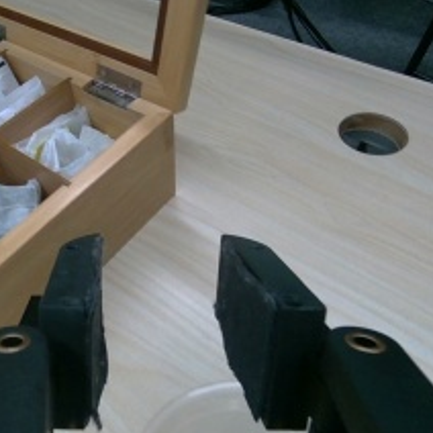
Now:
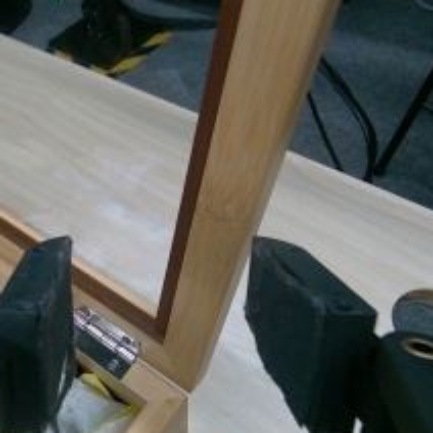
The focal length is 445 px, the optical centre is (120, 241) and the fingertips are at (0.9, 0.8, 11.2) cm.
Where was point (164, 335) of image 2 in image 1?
[157, 69]
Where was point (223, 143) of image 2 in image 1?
out of view
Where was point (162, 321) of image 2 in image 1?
[155, 61]
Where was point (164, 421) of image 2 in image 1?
[156, 123]
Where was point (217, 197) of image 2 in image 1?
out of view
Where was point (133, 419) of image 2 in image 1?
[134, 123]
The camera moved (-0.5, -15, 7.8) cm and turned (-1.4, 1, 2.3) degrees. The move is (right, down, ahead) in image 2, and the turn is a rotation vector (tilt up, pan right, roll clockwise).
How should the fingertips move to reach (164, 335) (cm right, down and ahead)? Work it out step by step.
Match in image 1: (157, 69)
Lens distortion: small
With the camera's turn undone = (157, 69) rotated by (1.4, -1, -2.3) degrees = (142, 55)
Disparity in y = 55 - 335 = -280 px
Pixels from centre = 55 - 241 = -186 px
Depth = (focal length * move down - pixels from centre * move ahead) / disparity = (445 * (-15) - (-186) * 7.8) / (-280) = (-6675 - (-1450.8)) / (-280) = -5224.2 / (-280) = 18.7 cm
Right of the camera = (x - centre x) * depth / focal length = (164 - 120) * 18.7 / 445 = 1.8 cm
Down from the camera = (y - centre y) * depth / focal length = (335 - 241) * 18.7 / 445 = 4.0 cm
From the fingertips = (right, down, depth) - fingertips = (1.8, 4.0, 18.7) - (0.9, 0.8, 11.2) = (0.9, 3.2, 7.5) cm
Between the fingers? no
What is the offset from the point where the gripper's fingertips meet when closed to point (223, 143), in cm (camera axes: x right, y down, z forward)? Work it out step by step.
Match in image 1: out of view, so can't triangulate
Depth: about 12.0 cm
Right of the camera = (x - centre x) * depth / focal length = (223 - 120) * 12.0 / 445 = 2.8 cm
Down from the camera = (y - centre y) * depth / focal length = (143 - 241) * 12.0 / 445 = -2.6 cm
From the fingertips = (right, down, depth) - fingertips = (2.8, -2.6, 12.0) - (0.9, 0.8, 11.2) = (1.9, -3.4, 0.8) cm
Between the fingers? no
